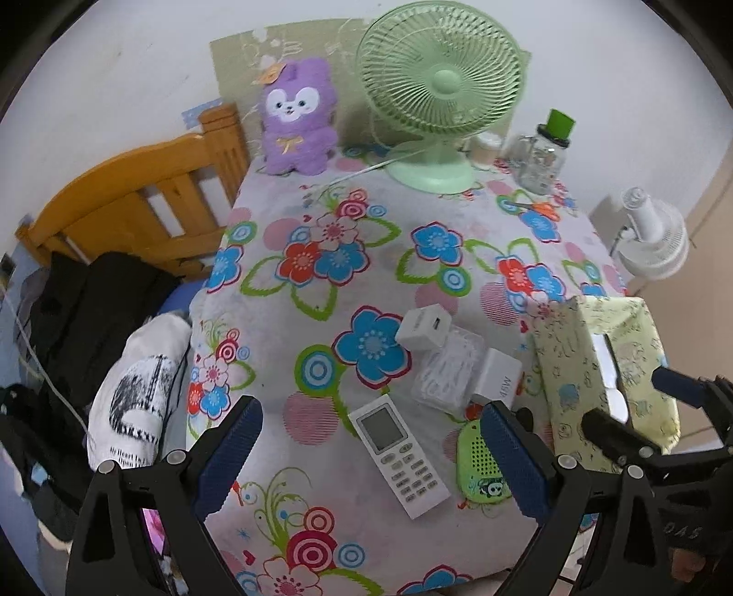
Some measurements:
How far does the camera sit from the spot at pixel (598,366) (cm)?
~19.5 cm
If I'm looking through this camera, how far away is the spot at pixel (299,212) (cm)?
~40.6 cm
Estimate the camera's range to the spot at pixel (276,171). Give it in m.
~0.444 m
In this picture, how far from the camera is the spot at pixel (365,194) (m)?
~0.429 m
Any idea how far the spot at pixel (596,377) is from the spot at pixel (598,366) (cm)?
~1.0 cm
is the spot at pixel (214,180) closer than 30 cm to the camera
no
